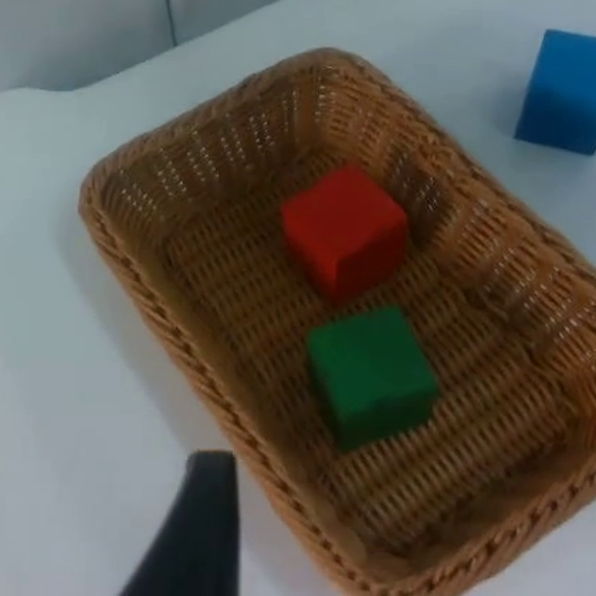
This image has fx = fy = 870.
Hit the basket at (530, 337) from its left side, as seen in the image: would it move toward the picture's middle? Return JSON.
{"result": "no"}
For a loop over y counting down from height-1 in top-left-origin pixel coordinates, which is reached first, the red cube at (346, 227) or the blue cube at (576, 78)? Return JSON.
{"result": "the red cube"}
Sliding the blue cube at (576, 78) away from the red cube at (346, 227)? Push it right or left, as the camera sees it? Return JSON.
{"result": "right"}
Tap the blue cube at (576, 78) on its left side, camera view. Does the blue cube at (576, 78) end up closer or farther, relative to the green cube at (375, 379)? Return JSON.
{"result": "farther"}
